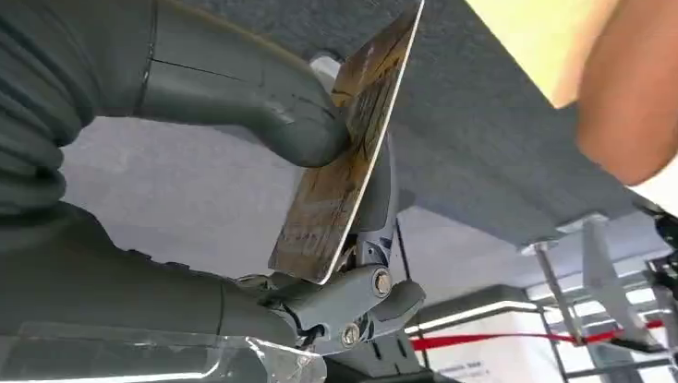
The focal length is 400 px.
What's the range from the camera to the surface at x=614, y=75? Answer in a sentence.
Seen from the camera, the surface at x=614, y=75 lies at a depth of 15.1 inches.

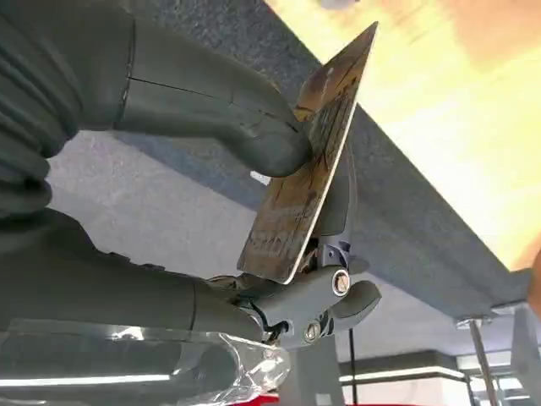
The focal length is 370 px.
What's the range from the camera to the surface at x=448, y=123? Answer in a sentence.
Seen from the camera, the surface at x=448, y=123 lies at a depth of 10.0 inches.

